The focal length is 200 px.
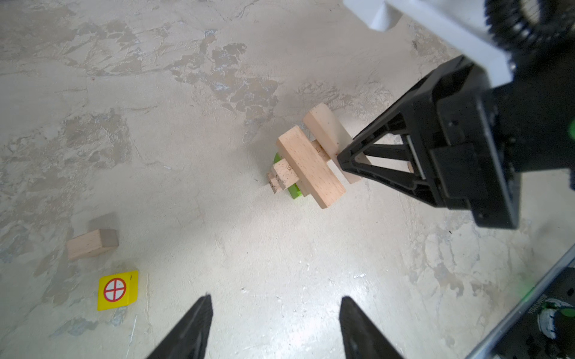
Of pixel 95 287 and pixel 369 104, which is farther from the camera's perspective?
pixel 369 104

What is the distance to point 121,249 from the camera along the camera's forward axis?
23.6 cm

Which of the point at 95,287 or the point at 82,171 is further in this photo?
the point at 82,171

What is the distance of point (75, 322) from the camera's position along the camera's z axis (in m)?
0.212

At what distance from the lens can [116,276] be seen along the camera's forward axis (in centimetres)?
21.2

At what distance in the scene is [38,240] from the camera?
226 mm

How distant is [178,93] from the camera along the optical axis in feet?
0.984

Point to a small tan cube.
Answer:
(92, 244)

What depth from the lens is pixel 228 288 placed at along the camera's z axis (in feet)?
0.788

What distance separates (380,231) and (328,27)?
354 mm

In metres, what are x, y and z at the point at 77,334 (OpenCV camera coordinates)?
(-0.206, 0.158, 0.209)

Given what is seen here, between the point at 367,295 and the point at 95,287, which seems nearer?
the point at 95,287

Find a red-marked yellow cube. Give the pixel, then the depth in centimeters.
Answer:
(117, 289), 20.8 centimeters

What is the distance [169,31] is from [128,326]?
1.268 ft

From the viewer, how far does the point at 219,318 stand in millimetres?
231

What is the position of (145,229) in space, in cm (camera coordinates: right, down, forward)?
(-15.8, 6.5, 24.5)

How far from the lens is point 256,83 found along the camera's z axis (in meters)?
0.325

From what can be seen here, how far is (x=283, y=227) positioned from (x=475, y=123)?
219 millimetres

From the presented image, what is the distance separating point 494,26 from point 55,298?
39.5 centimetres

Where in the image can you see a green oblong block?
(293, 189)
